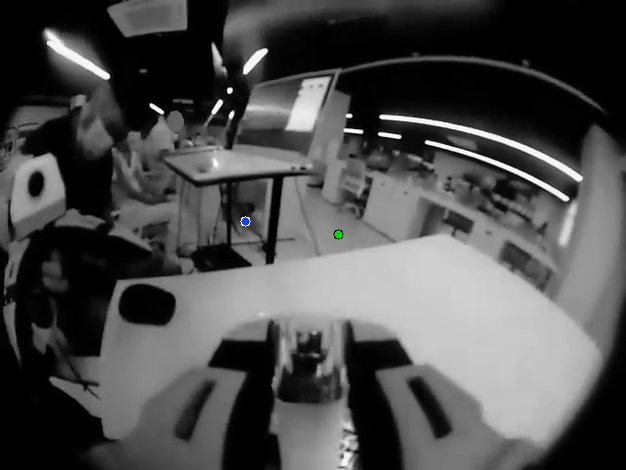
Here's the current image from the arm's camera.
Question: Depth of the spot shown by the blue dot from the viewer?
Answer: 195 centimeters

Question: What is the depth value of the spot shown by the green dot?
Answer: 258 centimeters

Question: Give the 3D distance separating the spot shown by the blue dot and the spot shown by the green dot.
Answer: 119 centimeters

